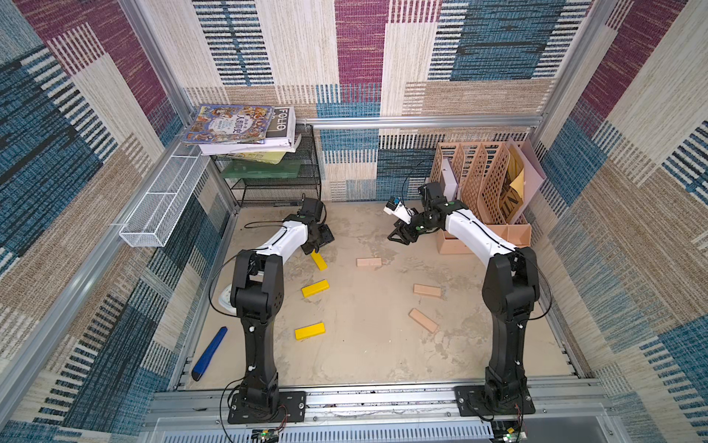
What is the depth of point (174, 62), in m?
0.813
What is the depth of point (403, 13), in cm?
72.6
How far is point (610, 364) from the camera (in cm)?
75.0
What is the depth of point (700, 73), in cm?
53.1
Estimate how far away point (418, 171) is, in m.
1.162
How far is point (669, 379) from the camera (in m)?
0.610
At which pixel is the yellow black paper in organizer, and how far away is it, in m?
(511, 196), 1.008 m
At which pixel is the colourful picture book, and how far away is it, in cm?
(216, 124), 82.8 cm
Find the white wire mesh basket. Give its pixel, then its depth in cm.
(152, 219), 72.5 cm
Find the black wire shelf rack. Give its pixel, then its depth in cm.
(252, 179), 116.2 cm
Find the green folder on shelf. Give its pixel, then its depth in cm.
(231, 168), 101.4 cm
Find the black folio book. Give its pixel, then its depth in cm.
(281, 137), 81.5 cm
